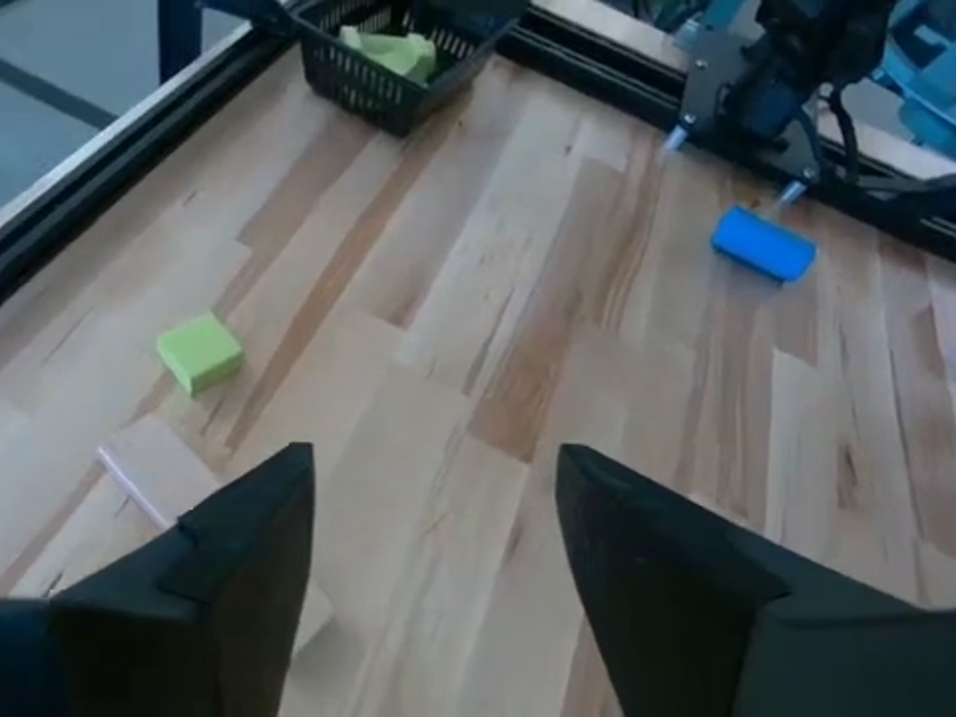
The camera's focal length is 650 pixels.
forward reach from the jaw tips to the tan bar at (156, 475) - 150 mm
the light green block at (200, 353) from gripper fingertips - 233 mm
sideways alignment to the tan bar at (156, 475) - left by 112 mm
